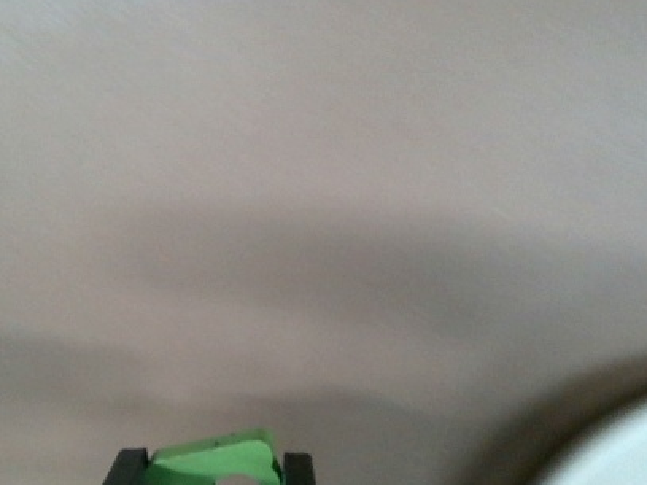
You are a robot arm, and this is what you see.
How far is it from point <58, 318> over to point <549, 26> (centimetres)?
Approximately 20.1 cm
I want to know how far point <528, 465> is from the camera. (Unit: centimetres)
Approximately 25.0 cm
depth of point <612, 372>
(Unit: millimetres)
Approximately 247 mm
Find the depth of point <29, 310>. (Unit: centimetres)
Approximately 21.4 cm
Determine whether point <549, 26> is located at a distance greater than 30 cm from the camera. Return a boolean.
False
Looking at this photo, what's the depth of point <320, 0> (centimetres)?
Approximately 20.9 cm
